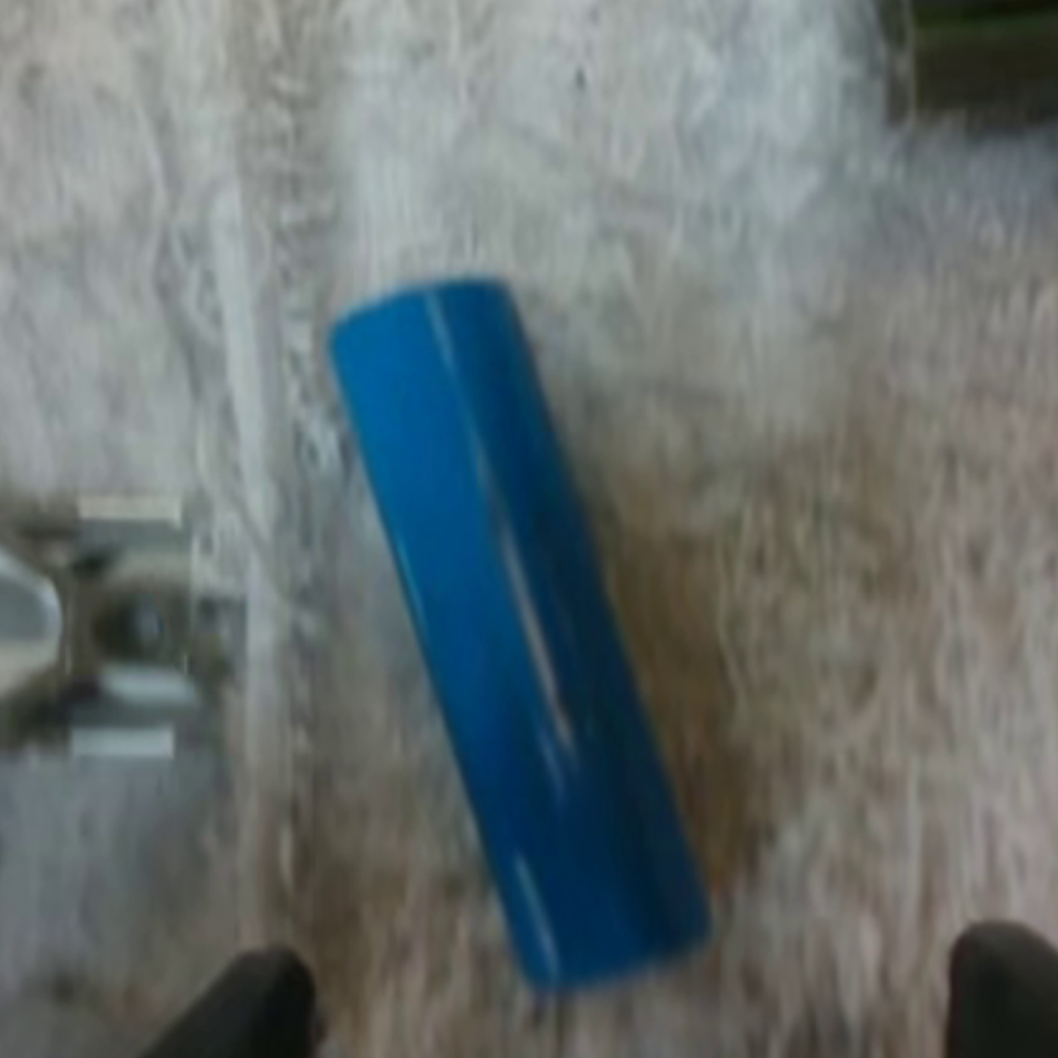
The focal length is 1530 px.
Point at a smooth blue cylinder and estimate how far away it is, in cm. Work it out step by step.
Position in the image: (571, 799)
Opposite edges: (408, 290), (626, 973)
Apparent size = sqrt((626 - 408)^2 + (973 - 290)^2) = 717 px
True size: about 5.6 cm
Depth = focal length * true size / apparent size = 1530 * 5.6 / 717 = 11.9 cm
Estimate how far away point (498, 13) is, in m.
0.135
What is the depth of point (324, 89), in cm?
13.8
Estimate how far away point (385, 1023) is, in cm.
13.9
